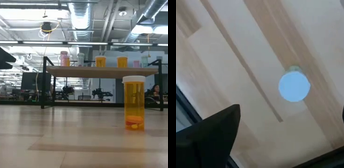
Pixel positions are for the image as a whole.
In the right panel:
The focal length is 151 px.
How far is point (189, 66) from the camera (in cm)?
20.1
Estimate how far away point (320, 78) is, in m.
0.185
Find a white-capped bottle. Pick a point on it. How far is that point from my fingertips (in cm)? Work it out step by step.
Where the fingertips would meet: pixel (292, 110), depth ≈ 10.9 cm
White-capped bottle: pixel (294, 86), depth ≈ 12.8 cm
Forward = object depth − fingertip depth = 12.8 − 10.9 = 1.9 cm
Right of the fingertips ≈ 0.3 cm
Down from the fingertips ≈ -1.7 cm
Distance = √(forward² + right² + down²) = √(1.9² + 0.3² + (-1.7)²) = 2.6 cm
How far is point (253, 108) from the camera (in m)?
0.209
